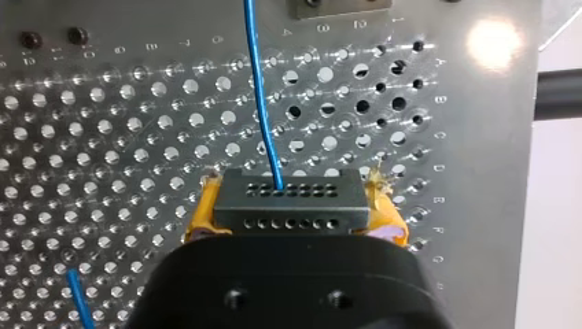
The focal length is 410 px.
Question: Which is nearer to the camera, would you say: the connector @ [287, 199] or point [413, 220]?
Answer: Closer: the connector @ [287, 199]

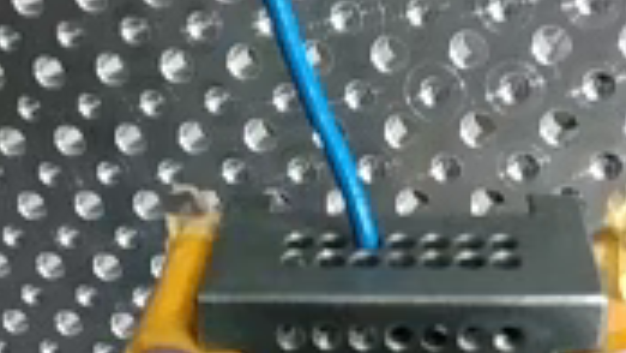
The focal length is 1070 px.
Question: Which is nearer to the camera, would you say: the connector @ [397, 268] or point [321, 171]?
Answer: Closer: the connector @ [397, 268]

